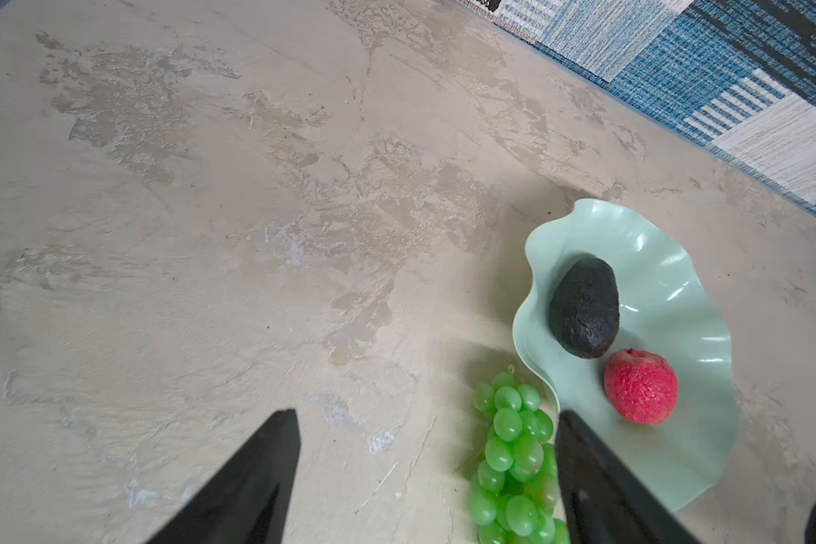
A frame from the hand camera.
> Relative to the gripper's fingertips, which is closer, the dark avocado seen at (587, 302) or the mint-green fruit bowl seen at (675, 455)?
The dark avocado
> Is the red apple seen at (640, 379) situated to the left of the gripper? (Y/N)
N
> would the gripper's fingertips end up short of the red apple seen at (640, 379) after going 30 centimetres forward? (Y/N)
N
